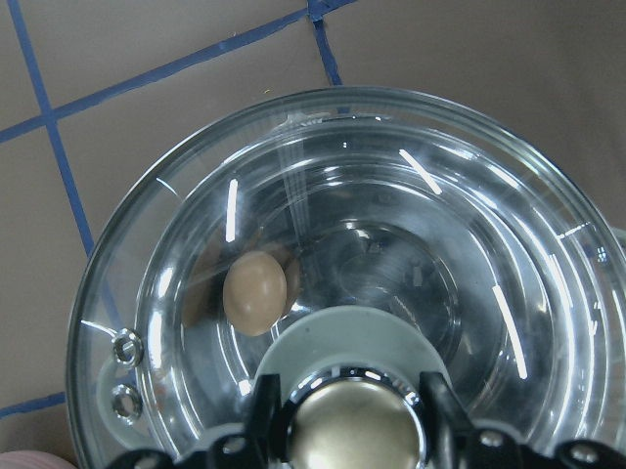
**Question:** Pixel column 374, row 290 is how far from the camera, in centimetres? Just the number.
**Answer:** 31.8

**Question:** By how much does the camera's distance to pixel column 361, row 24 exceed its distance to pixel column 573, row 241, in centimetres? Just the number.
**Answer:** 14.1

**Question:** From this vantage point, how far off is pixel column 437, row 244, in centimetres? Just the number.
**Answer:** 29.1

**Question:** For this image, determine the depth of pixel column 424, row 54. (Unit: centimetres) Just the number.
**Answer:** 34.3

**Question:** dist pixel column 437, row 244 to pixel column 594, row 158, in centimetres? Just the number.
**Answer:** 14.3

